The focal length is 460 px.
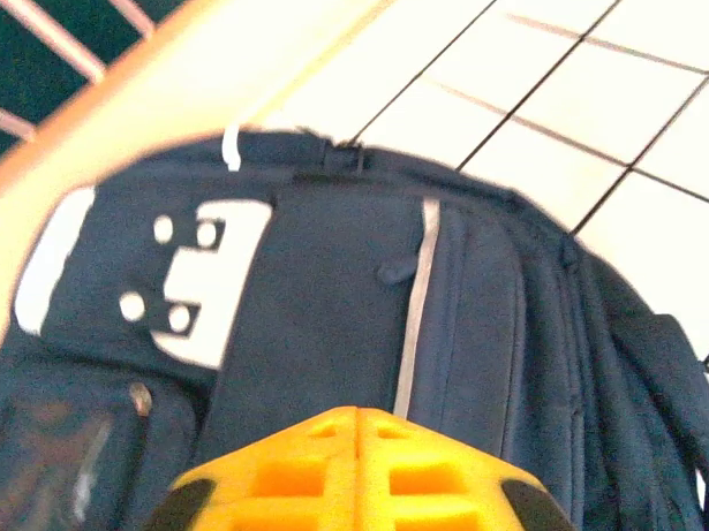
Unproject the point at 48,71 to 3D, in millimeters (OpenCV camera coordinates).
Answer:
(-233, -147, 340)

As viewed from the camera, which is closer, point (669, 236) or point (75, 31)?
point (669, 236)

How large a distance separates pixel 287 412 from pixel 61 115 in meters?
0.308

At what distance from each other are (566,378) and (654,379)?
3.9 centimetres

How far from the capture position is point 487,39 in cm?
41.6

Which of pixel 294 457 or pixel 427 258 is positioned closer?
pixel 294 457

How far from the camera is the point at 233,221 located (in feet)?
1.000

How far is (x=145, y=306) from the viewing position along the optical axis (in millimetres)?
296

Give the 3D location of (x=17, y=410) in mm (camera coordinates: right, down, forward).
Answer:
(-218, 94, 288)

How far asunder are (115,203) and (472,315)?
0.875ft

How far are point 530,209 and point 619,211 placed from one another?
3.70 inches

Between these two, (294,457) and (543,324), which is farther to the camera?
(543,324)

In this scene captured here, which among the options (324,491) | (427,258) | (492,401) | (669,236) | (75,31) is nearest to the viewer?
(324,491)

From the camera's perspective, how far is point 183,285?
0.296 meters

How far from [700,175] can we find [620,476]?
0.217m

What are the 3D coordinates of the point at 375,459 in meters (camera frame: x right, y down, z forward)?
(0.003, 0.030, 0.070)

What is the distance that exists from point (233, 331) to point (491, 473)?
0.717ft

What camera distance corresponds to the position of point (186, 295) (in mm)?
293

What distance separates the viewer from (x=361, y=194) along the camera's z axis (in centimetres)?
29.0

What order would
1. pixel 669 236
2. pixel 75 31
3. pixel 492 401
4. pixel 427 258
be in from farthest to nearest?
1. pixel 75 31
2. pixel 669 236
3. pixel 427 258
4. pixel 492 401

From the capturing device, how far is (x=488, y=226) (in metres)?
0.253

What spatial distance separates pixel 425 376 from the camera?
0.727ft

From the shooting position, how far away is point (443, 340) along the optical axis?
9.03 inches
